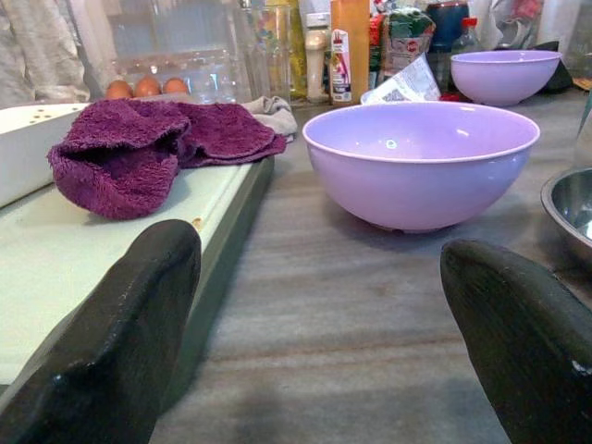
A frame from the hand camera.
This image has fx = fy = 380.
The spot at pixel 391,214 is how far from the camera, in cm? Leave out the unit.
21.9
Say the depth of the spot at pixel 265,46. I need it in cm. Leave out the unit.
57.2
in the picture how much farther away the spot at pixel 267,206 is than the spot at pixel 353,411
I need it in cm. Leave out the unit.
16.0
i need the depth for the spot at pixel 283,93
I need it in cm. Leave out the unit.
60.6
